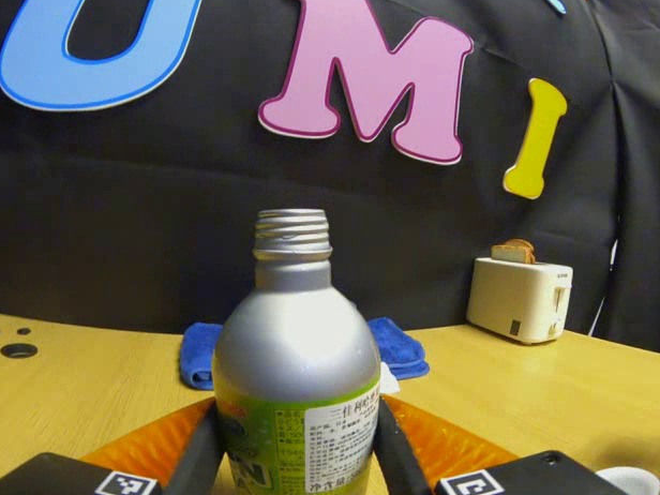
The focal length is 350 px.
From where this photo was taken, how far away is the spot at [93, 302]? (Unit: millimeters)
420 mm
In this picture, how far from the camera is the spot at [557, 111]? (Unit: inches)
24.4 in
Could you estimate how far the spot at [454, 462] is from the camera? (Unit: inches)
3.1 in
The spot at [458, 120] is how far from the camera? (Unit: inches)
21.2 in
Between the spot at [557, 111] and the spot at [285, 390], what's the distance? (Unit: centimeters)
86.2 cm
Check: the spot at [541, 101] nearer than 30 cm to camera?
no
